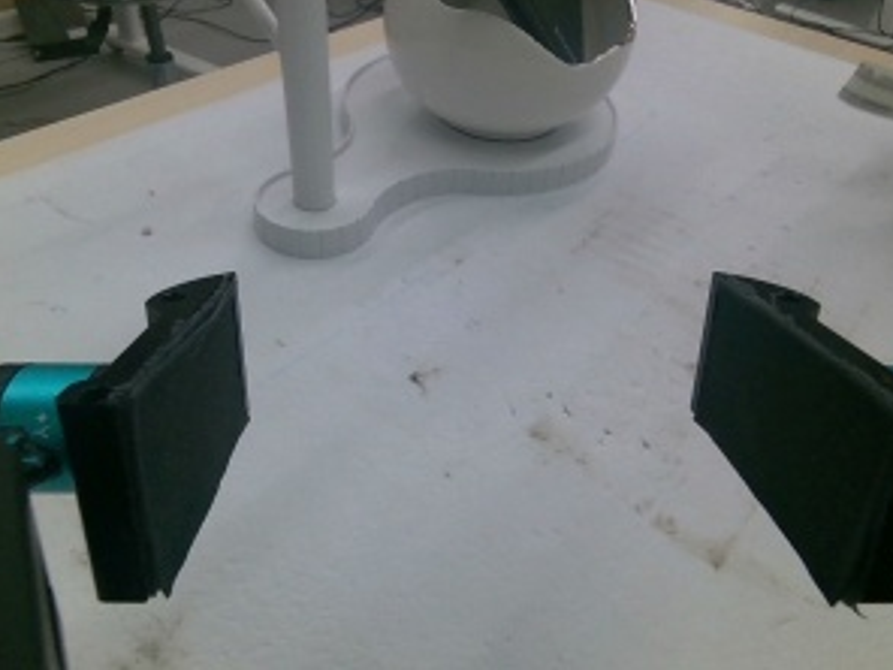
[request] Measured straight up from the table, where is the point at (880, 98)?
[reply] 41 millimetres
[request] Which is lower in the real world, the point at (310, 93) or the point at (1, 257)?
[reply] The point at (1, 257)
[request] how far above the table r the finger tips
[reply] 115 millimetres
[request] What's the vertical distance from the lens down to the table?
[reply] 198 millimetres
